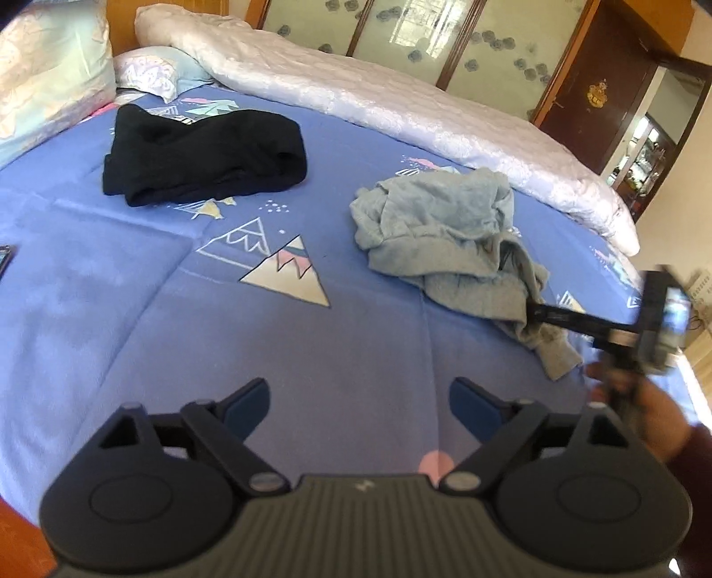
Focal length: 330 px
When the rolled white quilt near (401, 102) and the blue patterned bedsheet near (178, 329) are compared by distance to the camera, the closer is the blue patterned bedsheet.
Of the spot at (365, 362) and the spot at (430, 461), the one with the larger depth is the spot at (365, 362).
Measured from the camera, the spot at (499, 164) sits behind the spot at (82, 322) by 58 cm.
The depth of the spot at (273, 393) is 23 cm.
